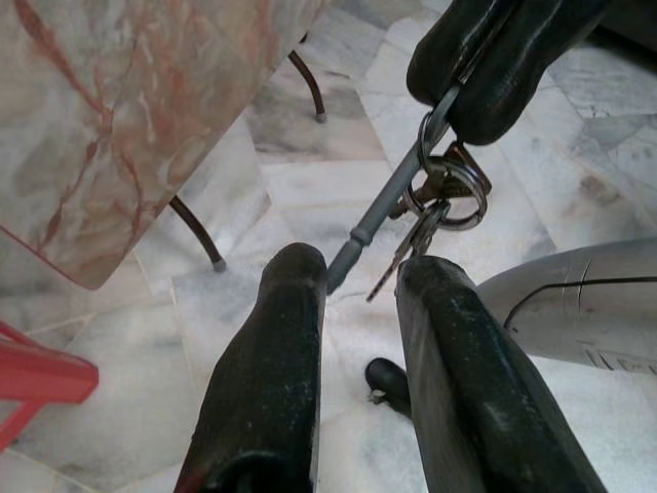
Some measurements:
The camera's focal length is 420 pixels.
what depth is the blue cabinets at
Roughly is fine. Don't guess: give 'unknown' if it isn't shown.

unknown

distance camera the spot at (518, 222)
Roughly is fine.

102 centimeters

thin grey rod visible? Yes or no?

Yes

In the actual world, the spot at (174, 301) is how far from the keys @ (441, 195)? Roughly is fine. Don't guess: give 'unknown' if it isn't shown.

80 centimeters

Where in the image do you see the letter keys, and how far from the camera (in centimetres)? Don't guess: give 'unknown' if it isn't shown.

unknown

